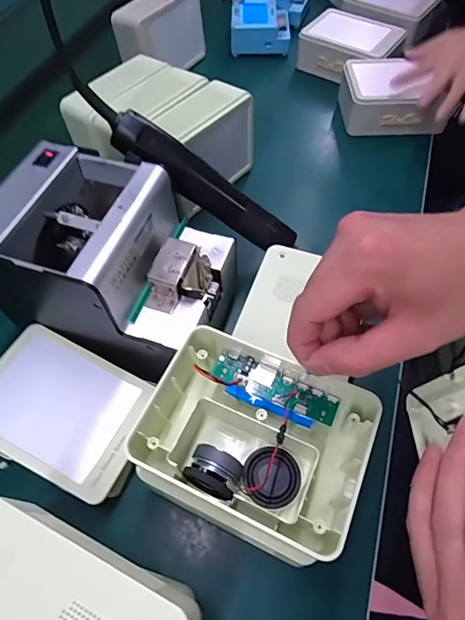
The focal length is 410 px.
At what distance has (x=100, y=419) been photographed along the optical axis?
0.335 metres

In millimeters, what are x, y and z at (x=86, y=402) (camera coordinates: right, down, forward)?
(-122, 77, 340)

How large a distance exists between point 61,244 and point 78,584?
0.870 ft

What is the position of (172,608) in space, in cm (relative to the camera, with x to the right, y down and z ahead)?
(-3.0, 14.9, 20.4)

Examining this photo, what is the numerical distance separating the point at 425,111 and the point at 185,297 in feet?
1.422

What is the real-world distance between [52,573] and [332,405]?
0.192 m

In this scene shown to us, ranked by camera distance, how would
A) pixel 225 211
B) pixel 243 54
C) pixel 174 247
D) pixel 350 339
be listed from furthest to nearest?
pixel 243 54 > pixel 225 211 > pixel 174 247 > pixel 350 339

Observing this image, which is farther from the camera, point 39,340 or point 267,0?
point 267,0

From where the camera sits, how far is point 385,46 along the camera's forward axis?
2.093 feet

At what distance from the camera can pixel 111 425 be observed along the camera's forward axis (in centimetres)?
33.3

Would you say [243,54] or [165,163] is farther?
[243,54]

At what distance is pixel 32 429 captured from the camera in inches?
12.71

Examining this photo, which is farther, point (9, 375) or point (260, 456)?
point (9, 375)

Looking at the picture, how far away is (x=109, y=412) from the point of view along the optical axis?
339 mm

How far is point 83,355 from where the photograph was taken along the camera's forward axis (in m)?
0.355

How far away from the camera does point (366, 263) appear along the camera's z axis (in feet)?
0.635

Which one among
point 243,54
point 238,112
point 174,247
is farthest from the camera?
point 243,54

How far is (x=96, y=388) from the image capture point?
1.135 feet

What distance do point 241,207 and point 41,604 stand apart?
33.0 cm

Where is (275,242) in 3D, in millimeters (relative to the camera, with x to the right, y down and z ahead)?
(42, -67, 402)

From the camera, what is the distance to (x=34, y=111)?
25.02 inches

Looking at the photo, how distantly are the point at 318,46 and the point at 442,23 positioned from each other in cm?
24.4

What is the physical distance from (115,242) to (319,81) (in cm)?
54.1
